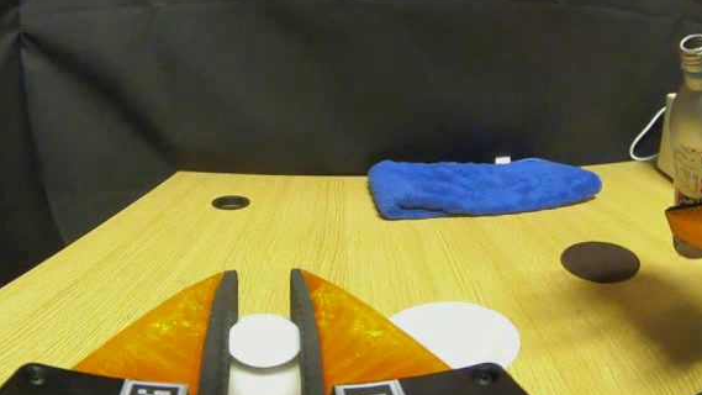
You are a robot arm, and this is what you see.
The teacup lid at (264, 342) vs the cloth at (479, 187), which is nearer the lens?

The nearer one is the teacup lid.

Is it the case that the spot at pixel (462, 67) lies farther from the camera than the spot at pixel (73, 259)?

Yes.

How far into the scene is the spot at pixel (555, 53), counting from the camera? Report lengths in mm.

Around 578 mm.

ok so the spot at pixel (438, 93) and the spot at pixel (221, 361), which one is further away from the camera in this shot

The spot at pixel (438, 93).

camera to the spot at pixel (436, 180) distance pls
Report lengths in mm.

Depth: 581 mm.

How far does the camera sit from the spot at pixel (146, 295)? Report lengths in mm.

321 mm.

